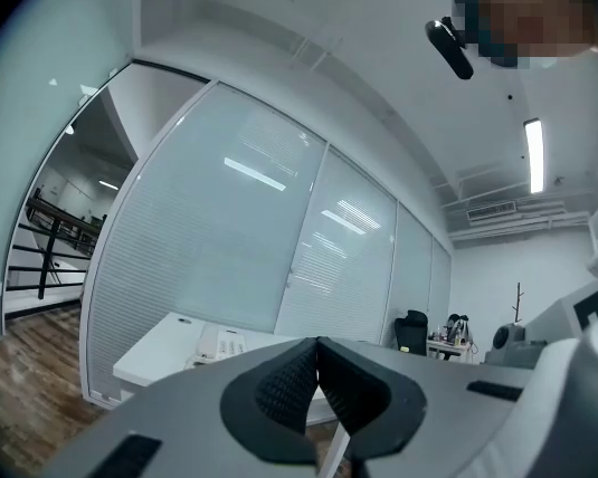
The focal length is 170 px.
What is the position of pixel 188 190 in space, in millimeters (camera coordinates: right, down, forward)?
(-610, -273, 837)

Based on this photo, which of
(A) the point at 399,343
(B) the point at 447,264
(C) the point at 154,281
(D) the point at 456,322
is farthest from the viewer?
(B) the point at 447,264

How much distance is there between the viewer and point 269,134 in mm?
1125

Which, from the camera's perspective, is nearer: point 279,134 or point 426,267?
point 279,134

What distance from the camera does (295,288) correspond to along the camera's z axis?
102.8 centimetres

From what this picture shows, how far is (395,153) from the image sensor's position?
1.954 m

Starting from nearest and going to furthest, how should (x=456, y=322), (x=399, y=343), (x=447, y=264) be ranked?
(x=399, y=343) < (x=456, y=322) < (x=447, y=264)

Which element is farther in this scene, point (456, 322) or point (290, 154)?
point (456, 322)

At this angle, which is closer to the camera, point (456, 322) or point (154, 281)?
point (154, 281)

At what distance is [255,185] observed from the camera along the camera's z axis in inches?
40.29

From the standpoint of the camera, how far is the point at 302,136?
1.261 m

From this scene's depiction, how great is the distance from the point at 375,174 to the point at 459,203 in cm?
230.5

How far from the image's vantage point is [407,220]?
1.818m

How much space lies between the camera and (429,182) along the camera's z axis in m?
2.480

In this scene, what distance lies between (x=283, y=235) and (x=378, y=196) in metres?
1.141

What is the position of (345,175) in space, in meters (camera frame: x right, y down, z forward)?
(0.409, -0.564, 1.418)

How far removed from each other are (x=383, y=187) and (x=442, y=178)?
5.636 feet

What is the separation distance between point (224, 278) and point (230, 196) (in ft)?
1.542

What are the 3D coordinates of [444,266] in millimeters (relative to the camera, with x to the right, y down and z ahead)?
(2511, 446, 2316)

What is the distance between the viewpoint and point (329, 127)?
4.658 feet

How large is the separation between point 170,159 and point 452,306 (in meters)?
4.159

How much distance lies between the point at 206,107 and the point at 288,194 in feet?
2.797

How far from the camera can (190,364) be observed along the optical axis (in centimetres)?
32.5
